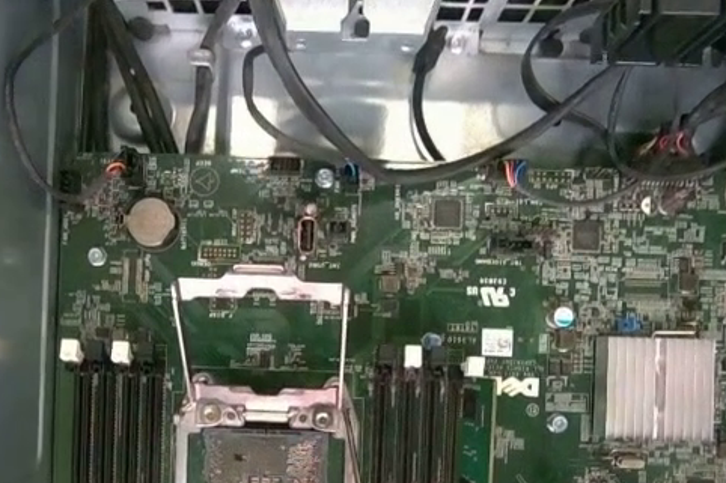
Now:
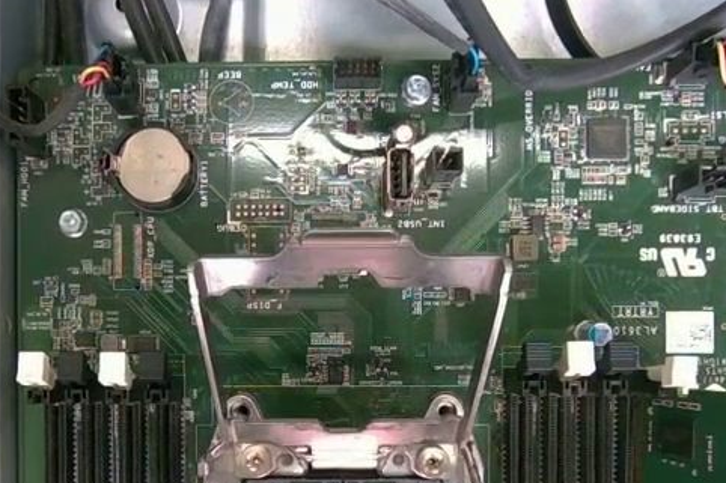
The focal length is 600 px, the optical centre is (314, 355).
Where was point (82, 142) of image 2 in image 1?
[104, 203]
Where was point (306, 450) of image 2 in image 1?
[243, 409]
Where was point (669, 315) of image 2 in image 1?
[484, 330]
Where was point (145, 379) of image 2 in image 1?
[140, 359]
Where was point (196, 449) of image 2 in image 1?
[172, 407]
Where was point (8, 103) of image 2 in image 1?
[58, 179]
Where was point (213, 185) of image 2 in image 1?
[189, 235]
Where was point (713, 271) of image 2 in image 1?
[513, 303]
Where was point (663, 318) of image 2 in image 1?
[480, 332]
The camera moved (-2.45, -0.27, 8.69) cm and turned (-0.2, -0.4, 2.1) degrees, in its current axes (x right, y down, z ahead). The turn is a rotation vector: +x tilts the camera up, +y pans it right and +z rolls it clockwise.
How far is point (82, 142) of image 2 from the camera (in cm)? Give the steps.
Same point in image 1: (104, 203)
Lens distortion: small
With the camera's turn undone = (104, 203) rotated by (0.2, 0.4, -2.1) degrees = (103, 209)
Parallax in y = 209 - 142 = 67 px
Pixels from centre = 209 - 355 = -146 px
Depth = (focal length * move down - pixels from centre * move ahead) / parallax = (600 * (-0.27) - (-146) * 8.69) / 67 = (-162 - (-1268.74)) / 67 = 1106.74 / 67 = 16.5 cm
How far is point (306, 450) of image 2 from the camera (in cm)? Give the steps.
Same point in image 1: (243, 409)
Lens distortion: small
With the camera's turn undone = (243, 409) rotated by (0.2, 0.4, -2.1) degrees = (249, 409)
Parallax in x = 249 - 306 = -57 px
Pixels from centre = 249 - 314 = -65 px
Depth = (focal length * move right - pixels from centre * move ahead) / parallax = (600 * (-2.45) - (-65) * 8.69) / (-57) = (-1470 - (-564.85)) / (-57) = -905.15 / (-57) = 15.9 cm
